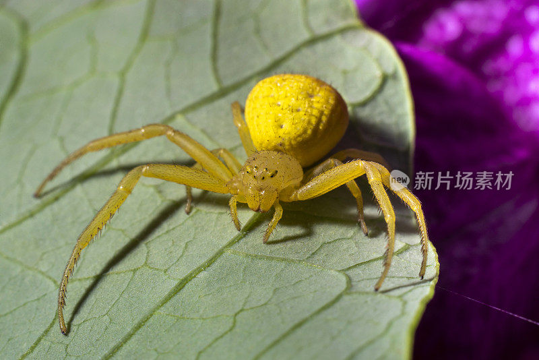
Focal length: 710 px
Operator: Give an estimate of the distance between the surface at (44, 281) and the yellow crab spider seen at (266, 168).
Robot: ~1.2 cm
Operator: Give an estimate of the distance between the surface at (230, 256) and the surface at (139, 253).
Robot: ~0.4 cm
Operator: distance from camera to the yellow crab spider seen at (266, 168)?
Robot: ~3.3 cm
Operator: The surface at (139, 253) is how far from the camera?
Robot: ~3.3 cm
